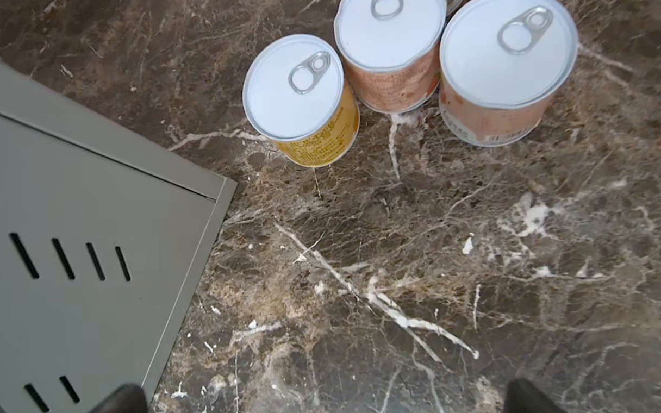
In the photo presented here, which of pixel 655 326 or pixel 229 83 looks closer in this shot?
pixel 655 326

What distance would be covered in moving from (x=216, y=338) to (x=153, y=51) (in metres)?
0.28

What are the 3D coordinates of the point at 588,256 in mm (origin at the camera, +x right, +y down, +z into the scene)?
(167, 30, 241)

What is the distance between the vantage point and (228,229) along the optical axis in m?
0.32

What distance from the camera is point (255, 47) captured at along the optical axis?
343mm

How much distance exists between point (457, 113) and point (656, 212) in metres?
0.14

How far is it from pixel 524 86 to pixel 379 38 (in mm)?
95

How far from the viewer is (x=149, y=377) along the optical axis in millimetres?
293

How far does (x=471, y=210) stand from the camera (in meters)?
0.27

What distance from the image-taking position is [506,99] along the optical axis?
0.21 m

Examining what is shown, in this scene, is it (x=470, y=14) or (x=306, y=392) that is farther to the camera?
(x=306, y=392)

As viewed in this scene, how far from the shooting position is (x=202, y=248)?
0.995ft

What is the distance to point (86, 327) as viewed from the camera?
22.3cm

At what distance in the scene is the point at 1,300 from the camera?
0.17m

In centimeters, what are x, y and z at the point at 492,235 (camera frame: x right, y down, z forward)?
(11.3, 1.8, 25.9)

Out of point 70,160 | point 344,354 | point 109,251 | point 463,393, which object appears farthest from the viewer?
point 344,354

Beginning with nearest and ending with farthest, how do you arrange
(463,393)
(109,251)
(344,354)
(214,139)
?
(109,251) < (463,393) < (344,354) < (214,139)

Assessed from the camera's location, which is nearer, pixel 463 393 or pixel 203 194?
pixel 463 393

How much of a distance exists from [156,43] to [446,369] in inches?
15.48

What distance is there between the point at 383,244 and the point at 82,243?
0.19m

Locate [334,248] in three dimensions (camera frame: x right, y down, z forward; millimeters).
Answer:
(3, 30, 287)

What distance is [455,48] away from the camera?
8.96 inches

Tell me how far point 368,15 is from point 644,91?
195 mm
